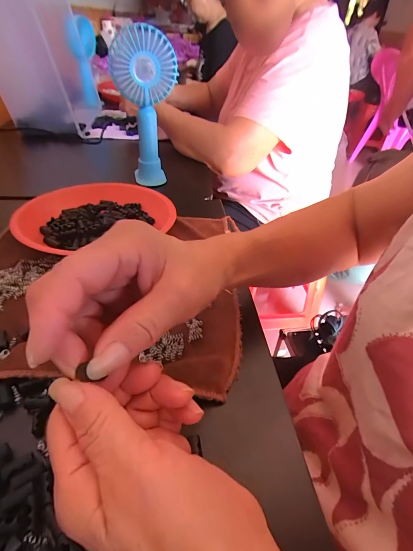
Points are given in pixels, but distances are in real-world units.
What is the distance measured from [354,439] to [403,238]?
0.542 ft

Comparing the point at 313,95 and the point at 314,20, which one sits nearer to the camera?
the point at 314,20

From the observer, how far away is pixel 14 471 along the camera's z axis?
0.642 ft

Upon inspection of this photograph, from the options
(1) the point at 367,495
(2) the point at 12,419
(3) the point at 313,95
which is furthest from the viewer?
(3) the point at 313,95

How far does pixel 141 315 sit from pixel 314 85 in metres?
0.755

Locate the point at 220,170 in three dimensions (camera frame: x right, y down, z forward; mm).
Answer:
(29, -215, 636)

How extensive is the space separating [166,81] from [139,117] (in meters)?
0.072

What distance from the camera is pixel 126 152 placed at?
820mm

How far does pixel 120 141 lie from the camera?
0.780 m

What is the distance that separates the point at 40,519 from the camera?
17.8cm

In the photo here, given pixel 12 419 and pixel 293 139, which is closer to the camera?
pixel 12 419

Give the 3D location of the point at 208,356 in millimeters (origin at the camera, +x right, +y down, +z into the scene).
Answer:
(2, 71, 268)

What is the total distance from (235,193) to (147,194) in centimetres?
45.2

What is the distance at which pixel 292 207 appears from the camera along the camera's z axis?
0.831 m

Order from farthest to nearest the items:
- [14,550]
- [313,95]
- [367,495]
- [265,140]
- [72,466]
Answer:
[313,95], [265,140], [367,495], [14,550], [72,466]

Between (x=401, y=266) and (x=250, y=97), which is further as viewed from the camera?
(x=250, y=97)

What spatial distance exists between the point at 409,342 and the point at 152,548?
0.569 ft

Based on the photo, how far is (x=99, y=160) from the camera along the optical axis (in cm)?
83.9

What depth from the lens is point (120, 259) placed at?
15.9 cm

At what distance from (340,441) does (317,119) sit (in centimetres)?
73.5

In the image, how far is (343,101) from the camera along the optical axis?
0.776 meters

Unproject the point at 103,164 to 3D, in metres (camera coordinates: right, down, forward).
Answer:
(-0.284, -0.305, 0.853)

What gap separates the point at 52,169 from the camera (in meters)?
0.846
